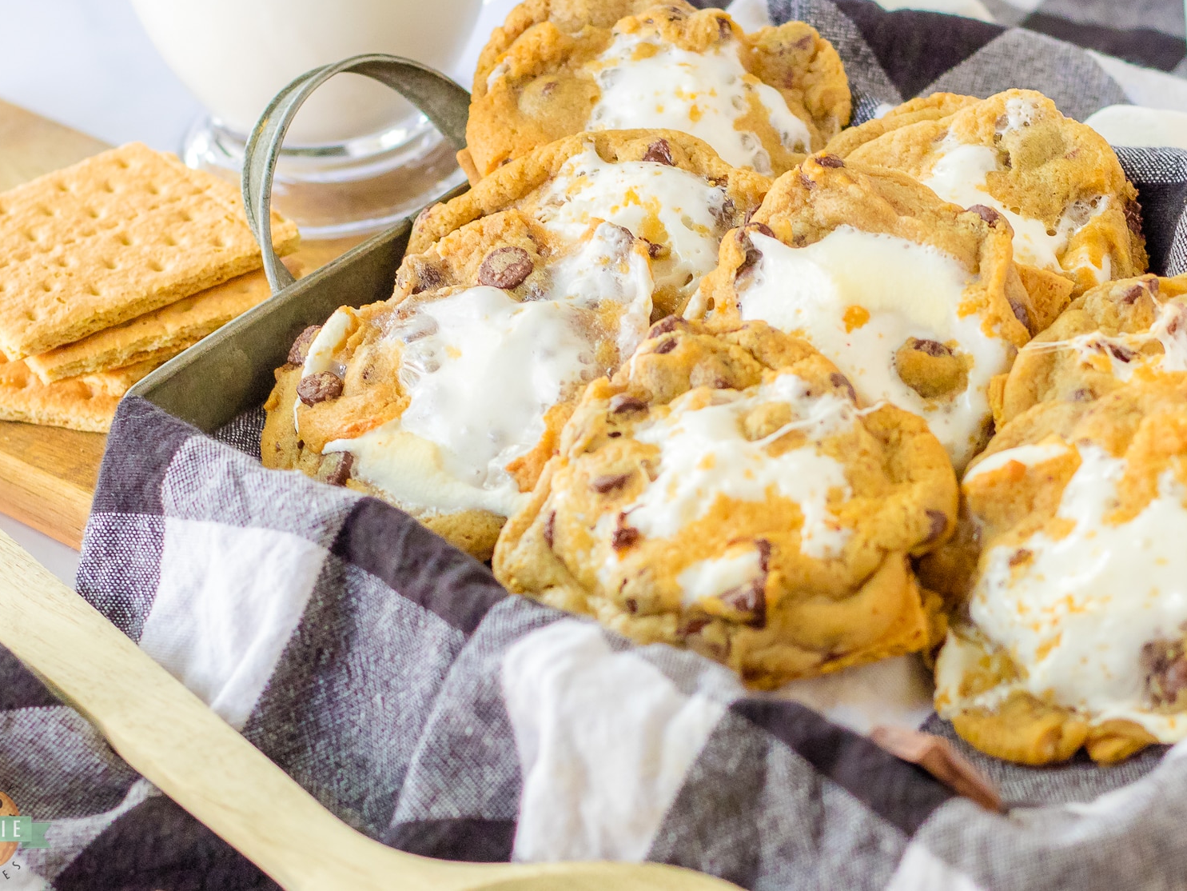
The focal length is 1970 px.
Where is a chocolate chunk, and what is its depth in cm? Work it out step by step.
Position in the image: (938, 764)
Edges: (878, 725), (1003, 805)
Size in pixels = sqrt((1003 - 878)**2 + (805 - 725)**2) = 148 px
Real size ~ 2.3 cm
Depth = focal length * real size / size in pixels = 1970 * 2.3 / 148 = 30.6 cm
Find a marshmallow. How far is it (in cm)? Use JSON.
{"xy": [1162, 130], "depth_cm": 46.1}
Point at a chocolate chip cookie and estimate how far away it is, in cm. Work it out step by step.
Position in the image: (738, 508)
Edges: (544, 480), (946, 536)
Size in pixels = sqrt((946 - 544)**2 + (536 - 480)**2) = 406 px
Real size ~ 6.8 cm
Depth = focal length * real size / size in pixels = 1970 * 6.8 / 406 = 33.0 cm
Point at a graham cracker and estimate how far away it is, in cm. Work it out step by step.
Position in the image: (156, 330)
Edges: (36, 373), (298, 272)
Size in pixels = sqrt((298 - 36)**2 + (373 - 272)**2) = 281 px
Real size ~ 6.5 cm
Depth = focal length * real size / size in pixels = 1970 * 6.5 / 281 = 45.6 cm
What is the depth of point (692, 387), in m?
0.345
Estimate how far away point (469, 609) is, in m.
0.322
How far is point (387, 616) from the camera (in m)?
0.334
